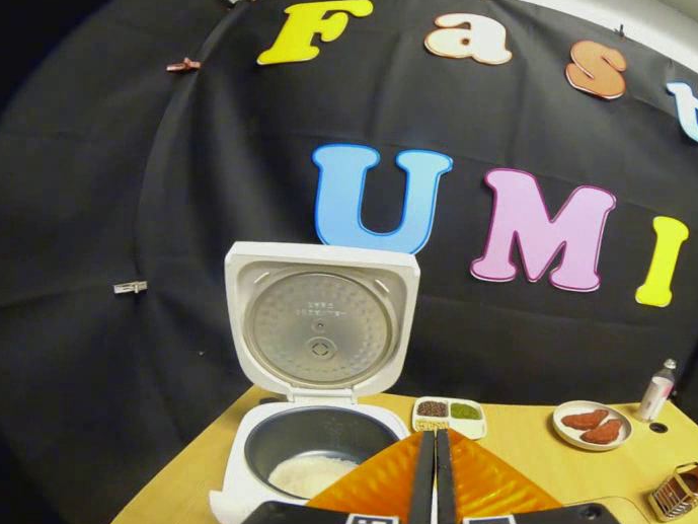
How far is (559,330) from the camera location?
669 millimetres

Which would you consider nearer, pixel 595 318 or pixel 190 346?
pixel 595 318

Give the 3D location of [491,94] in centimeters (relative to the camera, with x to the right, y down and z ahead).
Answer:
(32.1, -48.7, 65.4)

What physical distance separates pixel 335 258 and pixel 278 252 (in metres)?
0.07

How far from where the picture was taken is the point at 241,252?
37.5 cm

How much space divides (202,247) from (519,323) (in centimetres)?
86.9

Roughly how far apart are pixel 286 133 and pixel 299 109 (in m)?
0.08

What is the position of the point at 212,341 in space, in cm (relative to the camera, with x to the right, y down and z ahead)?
(-41.0, 24.4, 86.1)

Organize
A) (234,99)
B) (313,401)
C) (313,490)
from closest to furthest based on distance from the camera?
(313,490) → (313,401) → (234,99)

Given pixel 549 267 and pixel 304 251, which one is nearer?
pixel 304 251

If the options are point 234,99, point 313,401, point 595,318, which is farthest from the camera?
point 234,99

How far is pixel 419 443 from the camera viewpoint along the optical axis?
12.3cm

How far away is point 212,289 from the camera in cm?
85.2

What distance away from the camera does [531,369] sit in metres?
0.69

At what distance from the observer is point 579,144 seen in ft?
2.00

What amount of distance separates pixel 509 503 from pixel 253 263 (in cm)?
36.5

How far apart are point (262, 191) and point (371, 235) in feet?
1.04

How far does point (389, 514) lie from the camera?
75 millimetres

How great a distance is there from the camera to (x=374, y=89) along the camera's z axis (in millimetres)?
721

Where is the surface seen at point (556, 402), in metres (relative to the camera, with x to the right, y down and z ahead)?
(0.546, 0.441, 0.670)

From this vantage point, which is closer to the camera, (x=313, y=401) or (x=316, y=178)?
(x=313, y=401)

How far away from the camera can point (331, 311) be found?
413 mm

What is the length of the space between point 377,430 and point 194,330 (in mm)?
669
